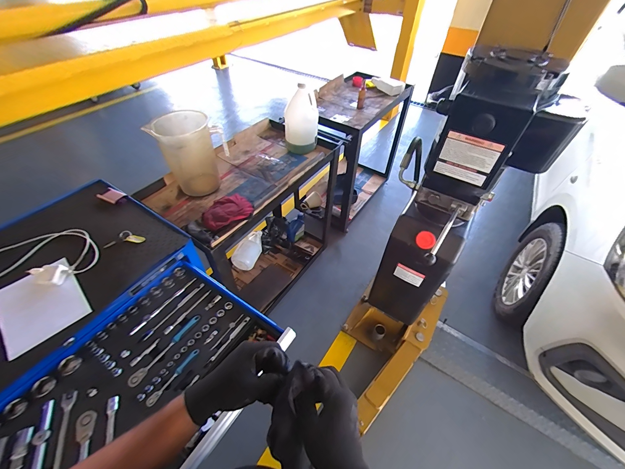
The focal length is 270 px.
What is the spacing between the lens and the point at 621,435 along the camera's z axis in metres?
1.013

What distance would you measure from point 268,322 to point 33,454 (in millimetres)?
500

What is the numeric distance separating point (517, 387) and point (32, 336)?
77.65 inches

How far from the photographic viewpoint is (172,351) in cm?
65.0

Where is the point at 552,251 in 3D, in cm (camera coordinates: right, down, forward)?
(119.1, 8.2, 134.9)

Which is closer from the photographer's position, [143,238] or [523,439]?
[143,238]

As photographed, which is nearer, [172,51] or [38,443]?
[38,443]

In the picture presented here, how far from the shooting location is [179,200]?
1.141 m

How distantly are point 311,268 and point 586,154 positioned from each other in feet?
5.813

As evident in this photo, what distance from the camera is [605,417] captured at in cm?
103.6

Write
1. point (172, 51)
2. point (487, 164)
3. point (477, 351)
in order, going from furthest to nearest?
point (172, 51), point (477, 351), point (487, 164)

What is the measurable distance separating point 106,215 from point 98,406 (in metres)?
0.525

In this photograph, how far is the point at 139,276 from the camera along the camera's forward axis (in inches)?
27.01

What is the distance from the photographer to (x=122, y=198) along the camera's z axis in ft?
2.838

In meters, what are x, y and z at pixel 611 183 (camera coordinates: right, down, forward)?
(1.407, -0.238, 1.278)

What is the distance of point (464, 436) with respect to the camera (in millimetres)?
1286

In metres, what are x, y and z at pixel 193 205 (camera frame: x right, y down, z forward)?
(-0.483, -0.118, 1.102)

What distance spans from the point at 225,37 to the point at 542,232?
8.823ft

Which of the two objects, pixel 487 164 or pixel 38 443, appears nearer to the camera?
pixel 487 164

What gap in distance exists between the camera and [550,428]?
129.0 centimetres

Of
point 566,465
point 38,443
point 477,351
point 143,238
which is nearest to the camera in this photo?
point 38,443

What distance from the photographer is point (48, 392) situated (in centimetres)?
59.5

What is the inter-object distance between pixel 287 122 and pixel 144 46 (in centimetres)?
105.1
